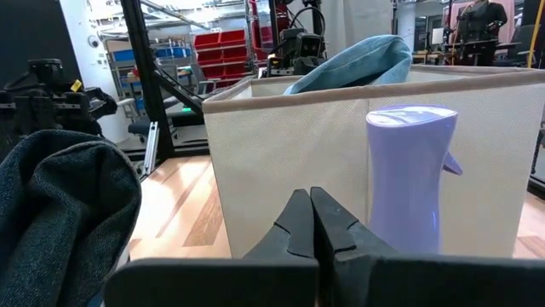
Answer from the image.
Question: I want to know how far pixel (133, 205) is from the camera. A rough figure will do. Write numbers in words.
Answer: One hundred seventy-three millimetres

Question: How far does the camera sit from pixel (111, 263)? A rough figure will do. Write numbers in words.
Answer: One hundred sixty-three millimetres

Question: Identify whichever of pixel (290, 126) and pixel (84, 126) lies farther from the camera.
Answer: Pixel (84, 126)

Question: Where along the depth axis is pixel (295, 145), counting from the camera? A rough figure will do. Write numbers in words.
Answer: Two hundred forty-three millimetres

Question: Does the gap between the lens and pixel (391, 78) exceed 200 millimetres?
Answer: Yes

